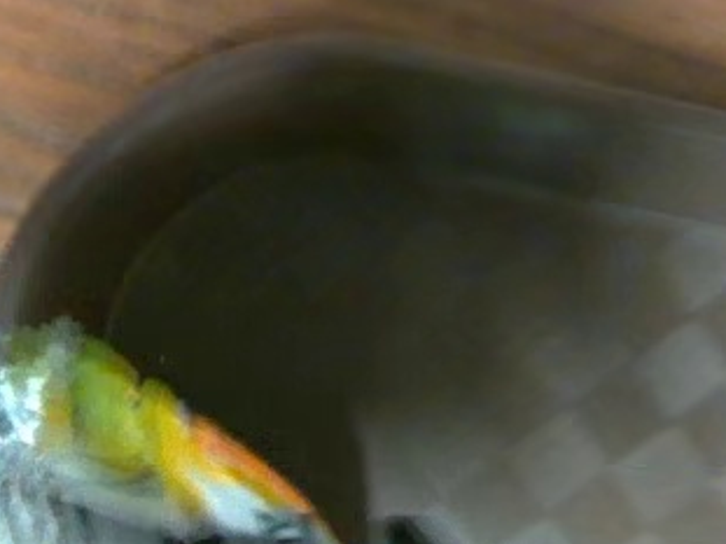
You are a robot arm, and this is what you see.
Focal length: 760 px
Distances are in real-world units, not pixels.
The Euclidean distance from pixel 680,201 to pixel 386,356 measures 5 cm.
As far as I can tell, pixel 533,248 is 12 cm from the camera.
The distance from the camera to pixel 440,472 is 12 cm.
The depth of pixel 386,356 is 12 cm.
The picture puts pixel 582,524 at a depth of 13 cm.
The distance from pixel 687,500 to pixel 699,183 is 5 cm.
